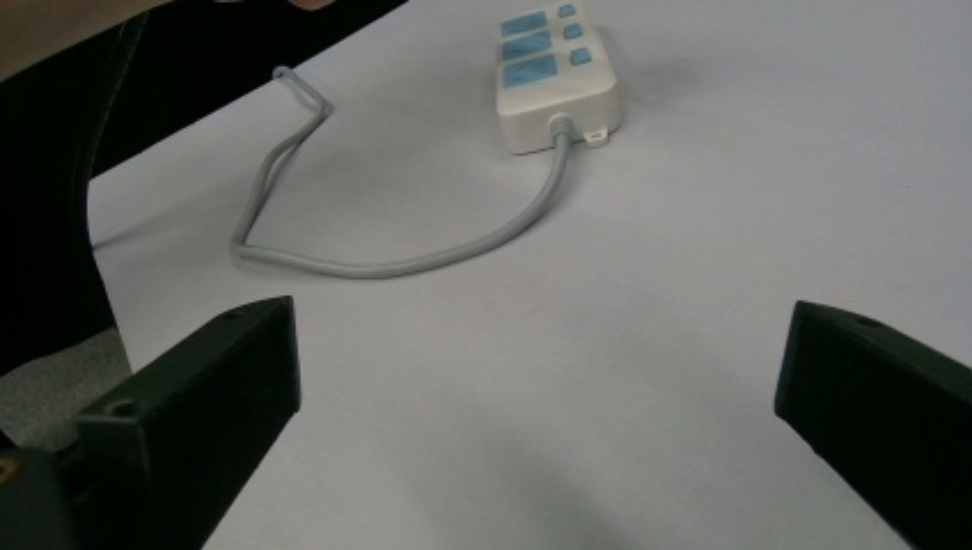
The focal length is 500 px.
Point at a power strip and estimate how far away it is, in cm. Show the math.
Position in the image: (555, 74)
Edge pixels: (495, 81), (611, 70)
Span in the image = √((611 - 495)² + (81 - 70)²) = 117 px
True span ≈ 7.2 cm
Distance from the camera = focal length · true span / span in the image = 500 · 7.2 / 117 = 30.8 cm
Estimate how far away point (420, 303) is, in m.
0.244
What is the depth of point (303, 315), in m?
0.264
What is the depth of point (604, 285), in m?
0.218
